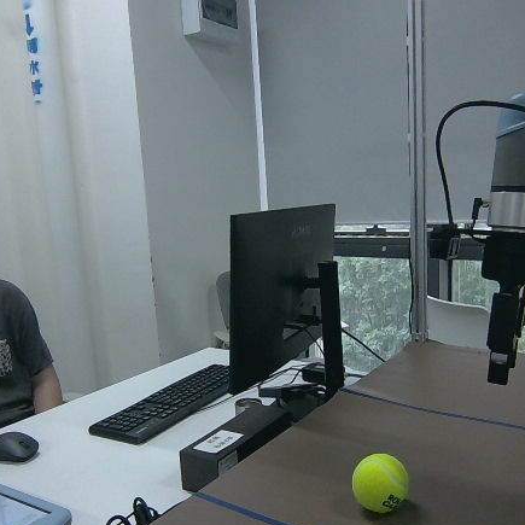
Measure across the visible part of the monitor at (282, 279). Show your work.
Actual size ~ 32.0 cm
Opposite edges: (282, 209), (282, 366)
Size in the image = 366 - 209 = 157 px
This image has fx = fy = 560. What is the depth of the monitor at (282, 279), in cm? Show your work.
Distance = focal length * actual size / size in the image = 560 * 32.0 / 157 = 114.1 cm
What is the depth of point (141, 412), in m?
1.236
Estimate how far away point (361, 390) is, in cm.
107.0
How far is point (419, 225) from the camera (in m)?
1.322
